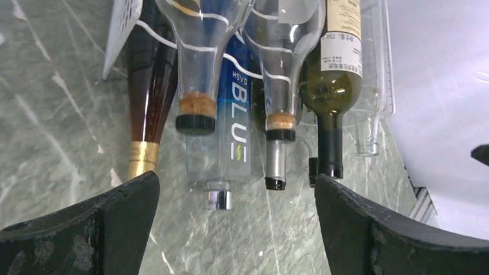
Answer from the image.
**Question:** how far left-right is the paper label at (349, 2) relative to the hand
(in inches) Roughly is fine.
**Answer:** Looks like 5in right.

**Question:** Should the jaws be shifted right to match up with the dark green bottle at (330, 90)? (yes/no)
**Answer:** Yes.

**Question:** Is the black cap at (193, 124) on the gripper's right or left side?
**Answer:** From what I can see, left.

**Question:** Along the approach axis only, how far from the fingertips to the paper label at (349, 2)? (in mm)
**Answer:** 245mm from the fingertips.

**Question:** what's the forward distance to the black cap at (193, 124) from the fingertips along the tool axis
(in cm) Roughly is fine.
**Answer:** 5cm ahead.

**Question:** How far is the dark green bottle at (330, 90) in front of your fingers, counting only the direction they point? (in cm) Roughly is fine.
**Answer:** 16cm ahead.

